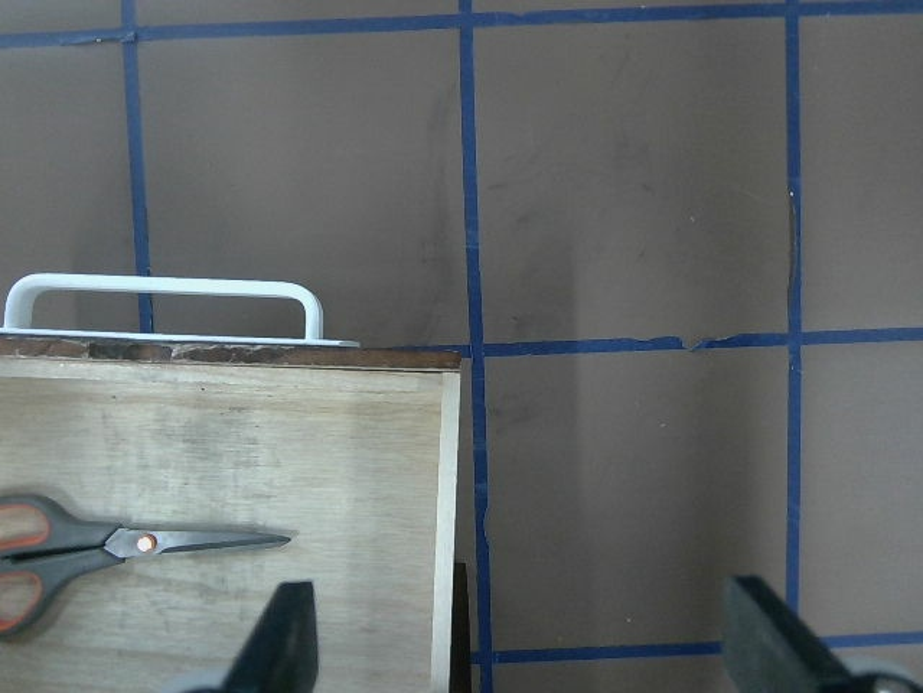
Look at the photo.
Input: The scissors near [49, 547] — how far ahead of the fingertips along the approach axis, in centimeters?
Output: 20.0 centimeters
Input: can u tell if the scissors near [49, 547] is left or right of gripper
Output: Left
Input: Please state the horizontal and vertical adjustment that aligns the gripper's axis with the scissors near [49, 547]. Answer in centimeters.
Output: 24.0 centimeters left, 7.0 centimeters down
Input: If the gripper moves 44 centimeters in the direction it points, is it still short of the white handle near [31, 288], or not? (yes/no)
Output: No
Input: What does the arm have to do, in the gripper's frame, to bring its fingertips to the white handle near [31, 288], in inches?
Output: 9.5 inches left, 2.8 inches up, 7.9 inches forward
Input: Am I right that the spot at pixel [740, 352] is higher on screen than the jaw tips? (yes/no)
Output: Yes
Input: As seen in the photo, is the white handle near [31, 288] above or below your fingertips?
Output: Above
